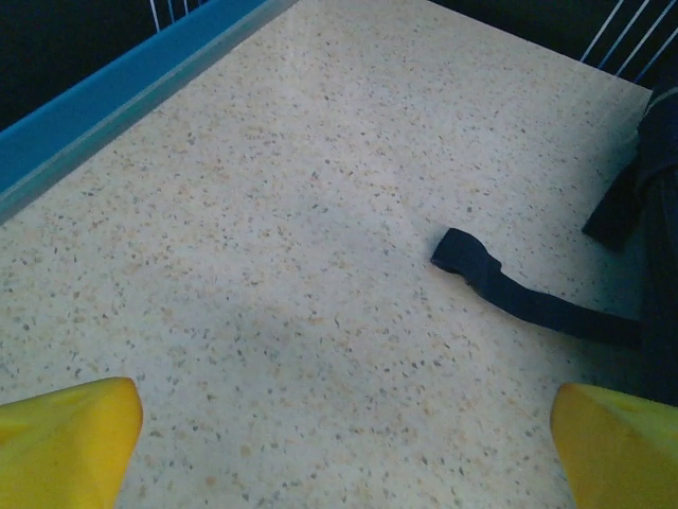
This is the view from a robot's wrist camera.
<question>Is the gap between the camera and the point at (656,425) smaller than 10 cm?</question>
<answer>yes</answer>
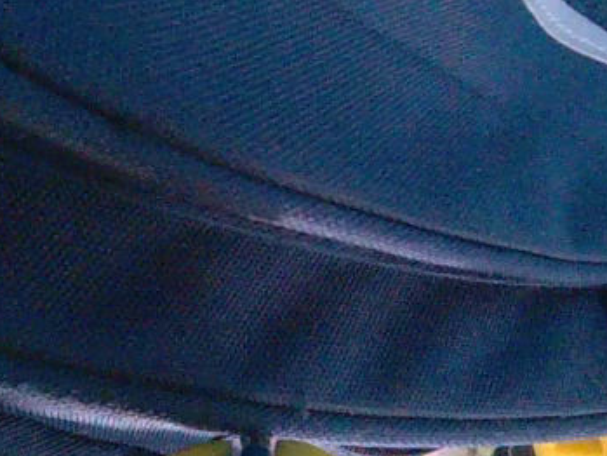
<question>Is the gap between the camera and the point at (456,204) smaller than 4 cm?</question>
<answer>no</answer>
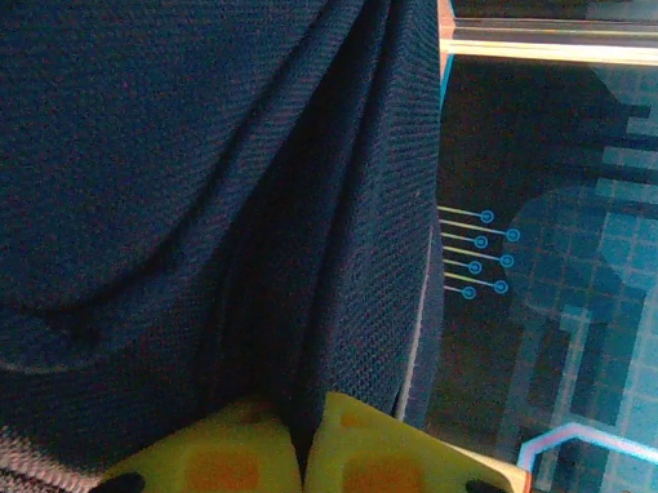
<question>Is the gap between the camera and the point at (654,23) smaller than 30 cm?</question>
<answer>no</answer>
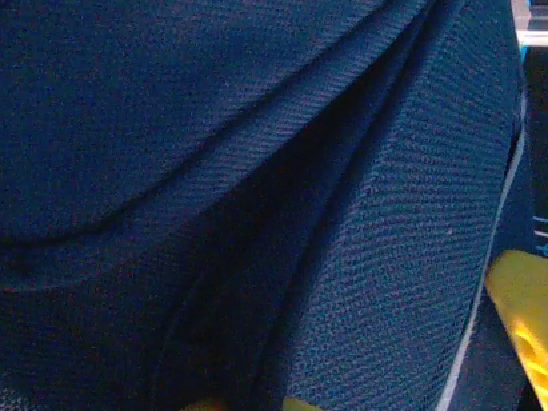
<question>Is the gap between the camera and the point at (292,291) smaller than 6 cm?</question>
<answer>no</answer>
